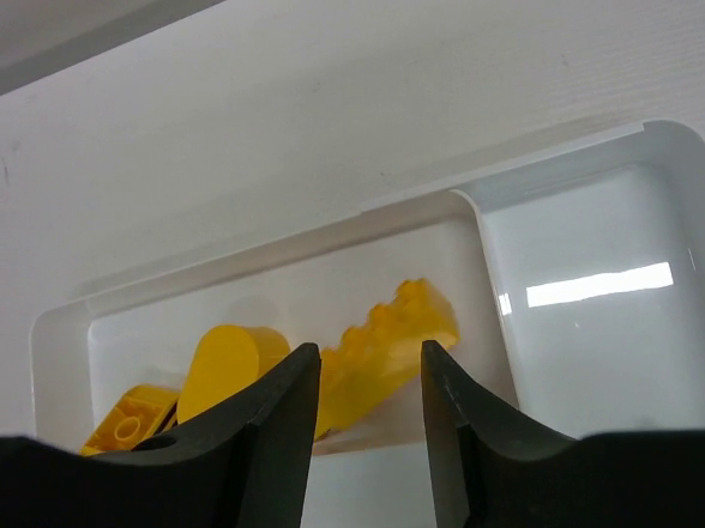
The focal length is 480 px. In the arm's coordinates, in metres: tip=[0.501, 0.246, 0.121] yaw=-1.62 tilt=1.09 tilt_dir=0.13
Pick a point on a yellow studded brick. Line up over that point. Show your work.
Yellow studded brick: pixel (414, 316)
Where the gripper would land: (400, 356)
Offset right in the picture ~ 0.006 m
Offset up in the picture ~ 0.014 m
Picture right, in the arm's axes = (cos(yaw), sin(yaw)) = (cos(-1.62), sin(-1.62)) = (-0.049, -0.999)
Picture up, in the arm's axes = (-sin(yaw), cos(yaw)) = (0.999, -0.049)
Move = offset right * picture right + offset up * picture up = 0.006 * (-0.049, -0.999) + 0.014 * (0.999, -0.049) = (0.014, -0.007) m
Goal = tip + move = (0.501, 0.246) + (0.014, -0.007) = (0.515, 0.239) m
Distance to move = sqrt(0.014**2 + (-0.007)**2) = 0.016 m
Already lined up (within 0.02 m)? 0.016 < 0.02, so yes
